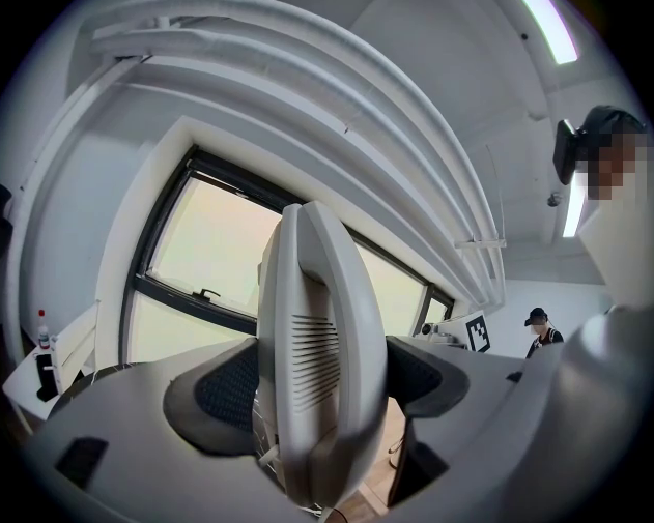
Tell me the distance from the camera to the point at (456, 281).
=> 159.6 centimeters.
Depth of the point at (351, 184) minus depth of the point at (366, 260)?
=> -47.8 centimeters.
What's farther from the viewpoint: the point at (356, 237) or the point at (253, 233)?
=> The point at (356, 237).
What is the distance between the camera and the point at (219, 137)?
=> 58.8 centimeters.
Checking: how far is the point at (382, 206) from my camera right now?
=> 99.6 centimeters.
